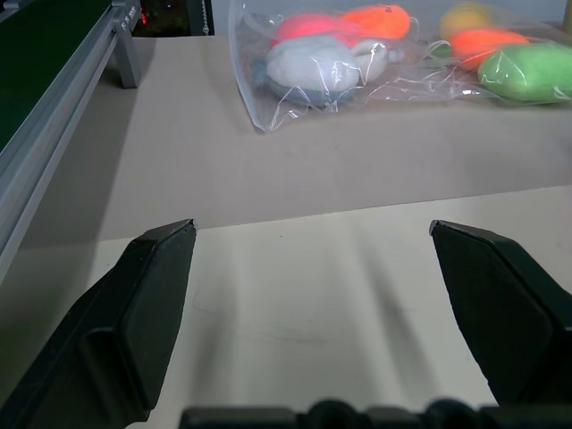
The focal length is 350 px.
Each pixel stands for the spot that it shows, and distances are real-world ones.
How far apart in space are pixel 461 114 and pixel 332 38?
134mm

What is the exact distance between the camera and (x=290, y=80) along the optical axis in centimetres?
29.5

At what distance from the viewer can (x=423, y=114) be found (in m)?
0.310

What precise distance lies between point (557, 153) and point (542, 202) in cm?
7.4

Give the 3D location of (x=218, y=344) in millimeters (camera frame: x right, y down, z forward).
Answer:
(-29, 57, 155)

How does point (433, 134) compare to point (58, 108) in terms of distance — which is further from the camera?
point (433, 134)

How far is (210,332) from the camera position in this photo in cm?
15.9

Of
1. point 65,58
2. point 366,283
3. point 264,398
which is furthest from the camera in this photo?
point 65,58

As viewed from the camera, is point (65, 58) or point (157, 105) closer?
point (65, 58)

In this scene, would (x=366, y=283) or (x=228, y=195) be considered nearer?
(x=366, y=283)

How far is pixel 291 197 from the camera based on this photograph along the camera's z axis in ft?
0.756

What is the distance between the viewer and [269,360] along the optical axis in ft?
0.490

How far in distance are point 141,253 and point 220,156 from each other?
0.200 metres

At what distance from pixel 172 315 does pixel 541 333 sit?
0.074 metres

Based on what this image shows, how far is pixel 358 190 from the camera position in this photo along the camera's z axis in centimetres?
23.5

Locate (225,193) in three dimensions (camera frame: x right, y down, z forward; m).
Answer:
(-0.039, -0.014, 0.233)

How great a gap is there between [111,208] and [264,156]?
0.366 feet

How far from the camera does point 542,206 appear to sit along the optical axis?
21.6 cm

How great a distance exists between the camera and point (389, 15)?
40.7 cm

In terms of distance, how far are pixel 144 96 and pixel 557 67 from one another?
0.375 meters

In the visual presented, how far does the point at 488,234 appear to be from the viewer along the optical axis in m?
0.083

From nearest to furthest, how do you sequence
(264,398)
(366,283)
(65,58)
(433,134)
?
(264,398) < (366,283) < (65,58) < (433,134)

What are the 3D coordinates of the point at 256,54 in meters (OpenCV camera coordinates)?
(-0.028, -0.164, 0.355)
